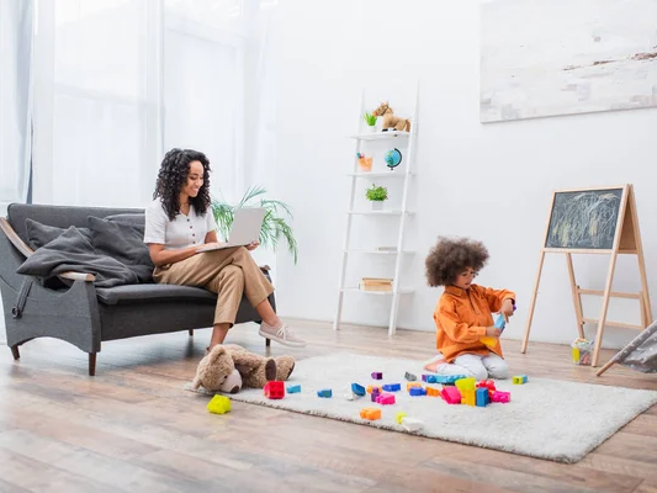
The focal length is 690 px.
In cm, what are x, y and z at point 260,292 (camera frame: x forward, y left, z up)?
(353, 35, -24)

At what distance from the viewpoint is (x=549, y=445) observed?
193cm

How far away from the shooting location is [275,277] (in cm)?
556

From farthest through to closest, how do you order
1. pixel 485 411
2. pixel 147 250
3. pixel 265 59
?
pixel 265 59
pixel 147 250
pixel 485 411

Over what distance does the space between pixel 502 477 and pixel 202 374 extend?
122 cm

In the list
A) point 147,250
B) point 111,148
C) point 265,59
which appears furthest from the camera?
point 265,59

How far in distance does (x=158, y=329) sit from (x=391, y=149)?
89.7 inches

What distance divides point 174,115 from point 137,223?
1.36 metres

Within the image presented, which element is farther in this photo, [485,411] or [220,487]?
[485,411]

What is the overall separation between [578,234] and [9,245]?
9.63ft

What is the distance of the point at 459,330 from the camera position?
292 cm

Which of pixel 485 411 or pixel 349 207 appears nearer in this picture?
pixel 485 411

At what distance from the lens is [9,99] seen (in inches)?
157

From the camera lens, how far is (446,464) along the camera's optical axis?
5.95 ft

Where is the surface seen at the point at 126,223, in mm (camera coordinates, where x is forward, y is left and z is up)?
(3796, 1111, 125)

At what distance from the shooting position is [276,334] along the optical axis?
3610 millimetres

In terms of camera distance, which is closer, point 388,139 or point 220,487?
point 220,487

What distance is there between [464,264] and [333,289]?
2338 mm

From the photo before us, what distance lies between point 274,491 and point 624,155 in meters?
3.21

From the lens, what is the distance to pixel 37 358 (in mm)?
3433

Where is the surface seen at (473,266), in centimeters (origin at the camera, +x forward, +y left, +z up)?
(294, -61, -9)

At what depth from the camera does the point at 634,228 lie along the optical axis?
3.63 metres

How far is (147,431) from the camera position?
2.11m
